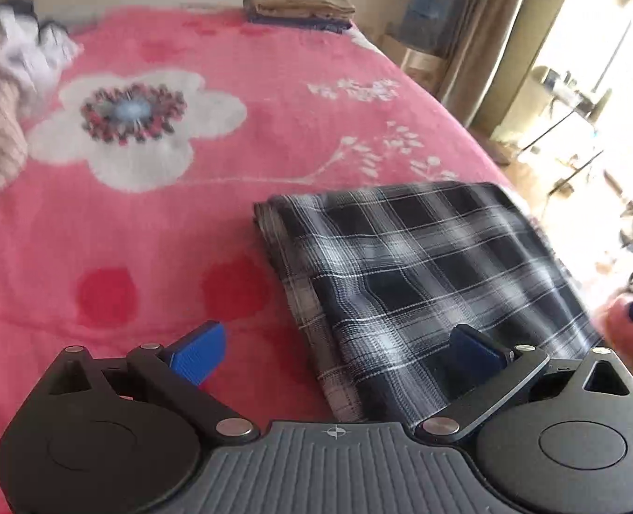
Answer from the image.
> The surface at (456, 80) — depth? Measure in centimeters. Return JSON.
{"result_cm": 151.7}
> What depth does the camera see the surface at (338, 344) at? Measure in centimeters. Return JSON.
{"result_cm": 18.4}
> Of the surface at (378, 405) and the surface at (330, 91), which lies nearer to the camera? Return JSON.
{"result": "surface at (378, 405)"}
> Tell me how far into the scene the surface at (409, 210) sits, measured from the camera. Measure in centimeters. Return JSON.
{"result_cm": 28.2}
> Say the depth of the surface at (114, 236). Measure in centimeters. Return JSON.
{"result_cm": 23.0}
